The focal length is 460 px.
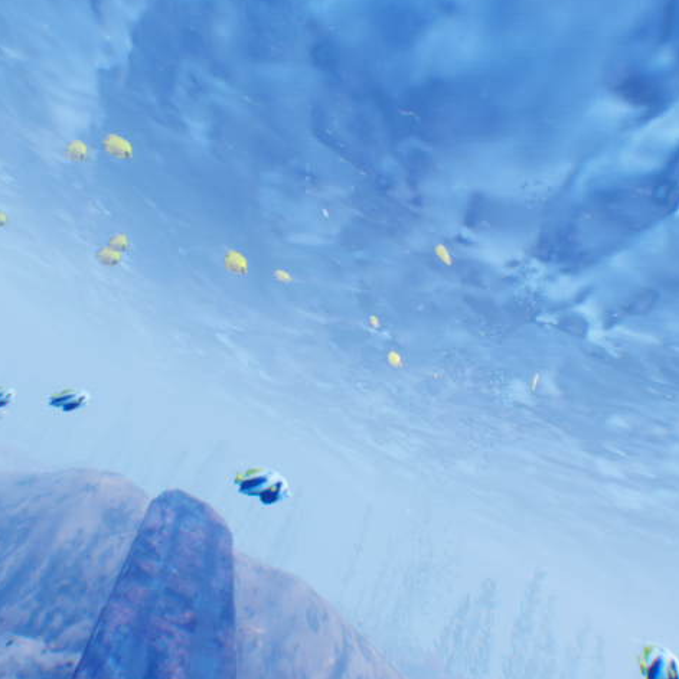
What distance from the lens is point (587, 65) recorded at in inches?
296

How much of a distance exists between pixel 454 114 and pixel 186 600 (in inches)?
412

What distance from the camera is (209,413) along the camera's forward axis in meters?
71.8

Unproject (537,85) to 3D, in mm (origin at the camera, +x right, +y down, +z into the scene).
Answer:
(3660, -4722, 8172)

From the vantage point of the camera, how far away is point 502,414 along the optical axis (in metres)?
22.3

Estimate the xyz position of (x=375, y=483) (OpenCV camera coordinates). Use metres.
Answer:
(4.42, 17.46, 58.54)

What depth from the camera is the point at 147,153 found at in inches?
627

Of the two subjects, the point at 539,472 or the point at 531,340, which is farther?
the point at 539,472

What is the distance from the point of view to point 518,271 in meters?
12.9

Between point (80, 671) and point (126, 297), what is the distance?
104 feet

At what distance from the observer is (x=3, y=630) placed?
7835 mm

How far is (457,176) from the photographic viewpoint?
10850 millimetres

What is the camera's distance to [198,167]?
15.3m

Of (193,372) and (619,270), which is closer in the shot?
(619,270)

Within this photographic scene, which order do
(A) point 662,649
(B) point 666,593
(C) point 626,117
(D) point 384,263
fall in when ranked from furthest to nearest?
(B) point 666,593 > (D) point 384,263 > (C) point 626,117 > (A) point 662,649

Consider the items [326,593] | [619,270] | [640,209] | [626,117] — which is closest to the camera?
[626,117]

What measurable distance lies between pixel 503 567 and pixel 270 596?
7322cm

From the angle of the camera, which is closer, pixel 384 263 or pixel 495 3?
pixel 495 3

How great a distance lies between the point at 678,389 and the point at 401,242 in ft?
32.0

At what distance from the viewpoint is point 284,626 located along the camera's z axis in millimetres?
10623

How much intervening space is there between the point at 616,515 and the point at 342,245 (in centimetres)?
2422

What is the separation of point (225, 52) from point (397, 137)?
15.2 feet

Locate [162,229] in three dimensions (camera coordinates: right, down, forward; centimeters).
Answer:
(-824, -516, 2107)
